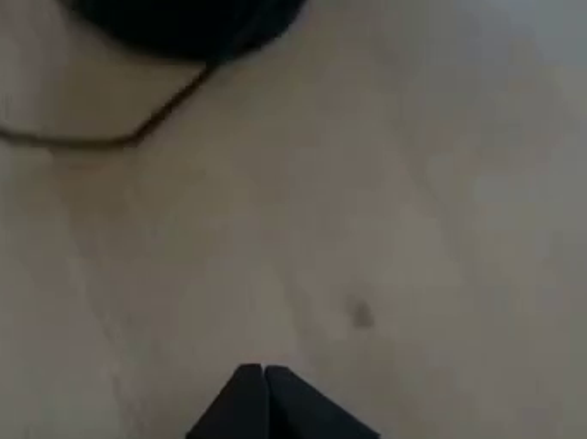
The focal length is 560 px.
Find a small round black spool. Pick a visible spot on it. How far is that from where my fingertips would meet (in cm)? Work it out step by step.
Where the fingertips would meet: at (266, 390), depth ≈ 10.9 cm
Small round black spool: at (177, 19), depth ≈ 13.7 cm
Forward = object depth - fingertip depth = 13.7 - 10.9 = 2.8 cm
Right of the fingertips ≈ -1.9 cm
Down from the fingertips ≈ -8.6 cm
Distance = sqrt(forward^2 + right^2 + down^2) = sqrt(2.8^2 + (-1.9)^2 + (-8.6)^2) = 9.2 cm
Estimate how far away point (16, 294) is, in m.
0.124
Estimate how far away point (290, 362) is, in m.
0.123
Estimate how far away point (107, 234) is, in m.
0.129
